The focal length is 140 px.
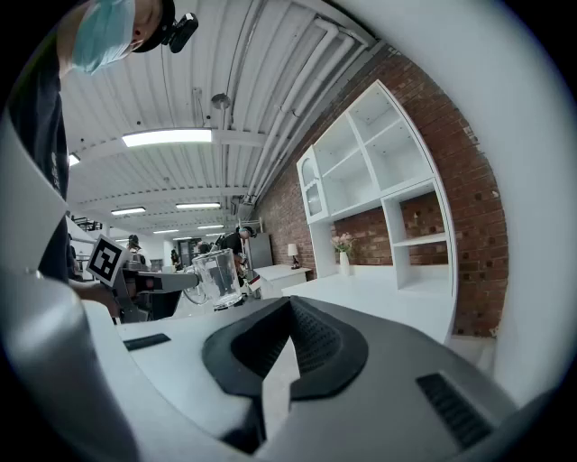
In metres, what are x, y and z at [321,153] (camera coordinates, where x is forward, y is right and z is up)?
(1.105, 0.287, 0.674)

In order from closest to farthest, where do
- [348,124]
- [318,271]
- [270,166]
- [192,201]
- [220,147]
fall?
[348,124], [318,271], [220,147], [270,166], [192,201]

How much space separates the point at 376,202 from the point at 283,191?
1.93 m

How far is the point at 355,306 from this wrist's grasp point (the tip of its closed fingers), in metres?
0.67

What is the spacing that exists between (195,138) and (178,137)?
0.23 meters

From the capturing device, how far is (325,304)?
9.3 cm

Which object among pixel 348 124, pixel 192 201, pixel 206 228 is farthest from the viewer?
pixel 206 228

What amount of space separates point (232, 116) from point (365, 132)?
187.6 cm

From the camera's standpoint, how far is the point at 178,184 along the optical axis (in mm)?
2897

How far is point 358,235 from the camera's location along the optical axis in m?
1.13

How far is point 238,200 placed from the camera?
14.127ft

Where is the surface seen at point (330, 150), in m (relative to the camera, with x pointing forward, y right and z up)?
(1.130, 0.383, 0.734)

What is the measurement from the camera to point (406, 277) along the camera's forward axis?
0.62 meters

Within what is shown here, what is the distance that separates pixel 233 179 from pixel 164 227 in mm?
3050

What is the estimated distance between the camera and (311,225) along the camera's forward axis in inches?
49.64

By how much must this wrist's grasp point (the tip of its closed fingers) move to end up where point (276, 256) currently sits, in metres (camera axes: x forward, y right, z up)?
(3.003, -0.292, -0.584)

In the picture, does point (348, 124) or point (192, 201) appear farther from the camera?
point (192, 201)

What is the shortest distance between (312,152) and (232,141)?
145.0 cm

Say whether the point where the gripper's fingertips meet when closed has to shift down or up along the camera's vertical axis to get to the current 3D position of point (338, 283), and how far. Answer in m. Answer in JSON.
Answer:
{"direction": "down", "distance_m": 0.362}

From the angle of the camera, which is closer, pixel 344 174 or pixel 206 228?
pixel 344 174

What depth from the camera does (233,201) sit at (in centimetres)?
424.2

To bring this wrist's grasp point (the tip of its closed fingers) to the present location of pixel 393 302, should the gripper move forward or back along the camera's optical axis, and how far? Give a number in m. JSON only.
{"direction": "forward", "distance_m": 0.401}

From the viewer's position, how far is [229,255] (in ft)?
0.84

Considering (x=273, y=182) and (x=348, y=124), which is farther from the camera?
(x=273, y=182)

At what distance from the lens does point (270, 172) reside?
2.54m

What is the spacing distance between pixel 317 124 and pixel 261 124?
3.108 ft

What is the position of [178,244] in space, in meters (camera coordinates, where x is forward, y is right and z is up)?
(3.853, -3.728, -0.530)
